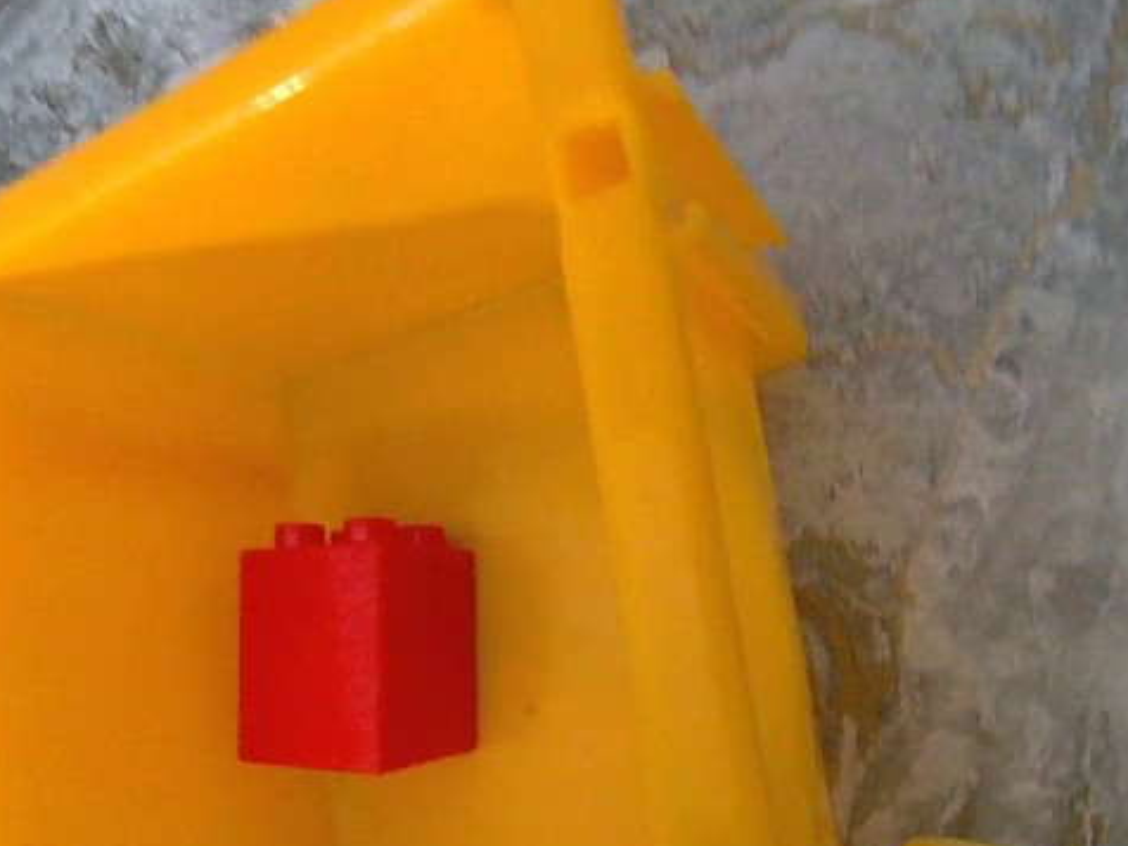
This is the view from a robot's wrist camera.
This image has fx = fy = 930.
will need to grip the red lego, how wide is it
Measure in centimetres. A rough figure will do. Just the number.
4

